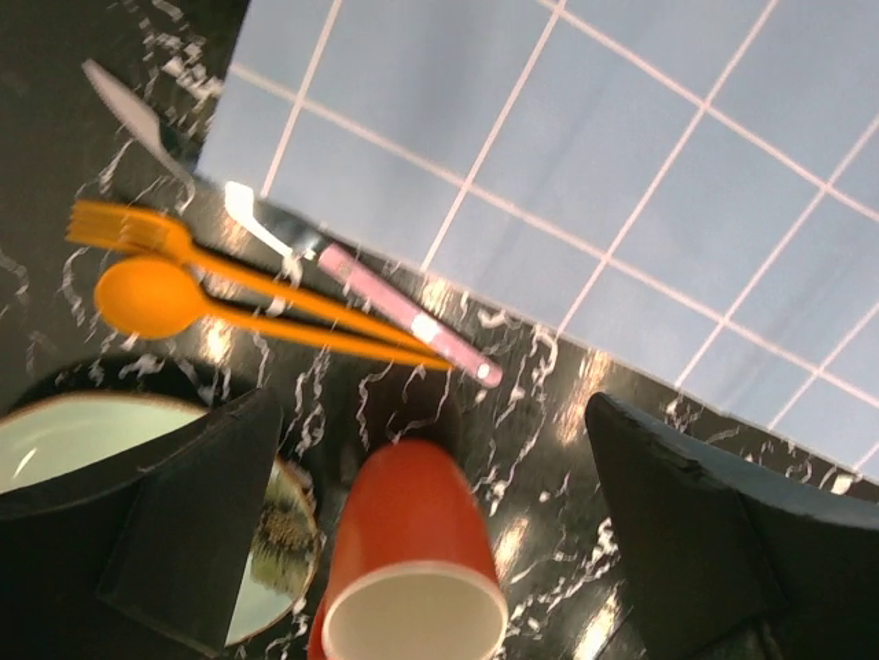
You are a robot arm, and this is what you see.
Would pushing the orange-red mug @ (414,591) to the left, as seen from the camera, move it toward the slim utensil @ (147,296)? Yes
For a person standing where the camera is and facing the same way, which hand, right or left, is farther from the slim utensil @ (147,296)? Right
